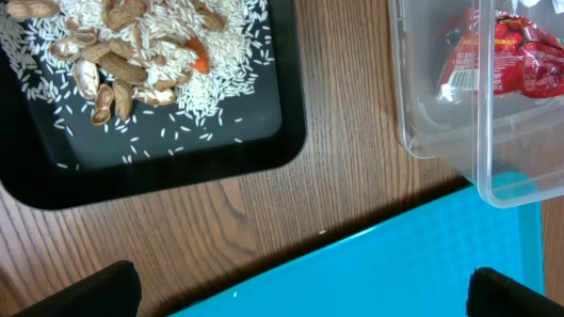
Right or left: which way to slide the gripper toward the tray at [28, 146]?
left
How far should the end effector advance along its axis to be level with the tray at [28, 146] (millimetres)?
134 millimetres
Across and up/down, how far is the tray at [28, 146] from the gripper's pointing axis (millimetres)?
left 182 millimetres, down 20 millimetres
